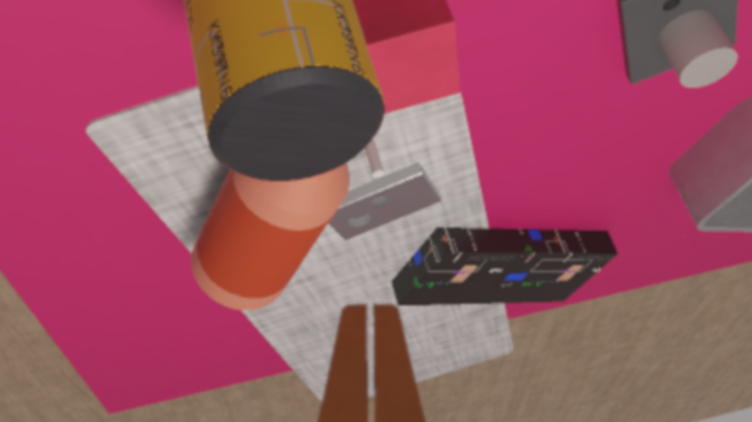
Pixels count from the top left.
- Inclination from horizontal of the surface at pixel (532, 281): 0 deg
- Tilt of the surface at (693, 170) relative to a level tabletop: 90 deg
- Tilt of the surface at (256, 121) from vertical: 90 deg
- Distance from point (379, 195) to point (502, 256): 14 centimetres
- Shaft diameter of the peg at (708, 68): 3 centimetres
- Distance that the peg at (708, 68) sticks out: 3 centimetres
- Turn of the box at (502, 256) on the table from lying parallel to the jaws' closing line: 25 deg
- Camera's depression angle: 30 deg
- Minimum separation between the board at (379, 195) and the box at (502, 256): 5 centimetres
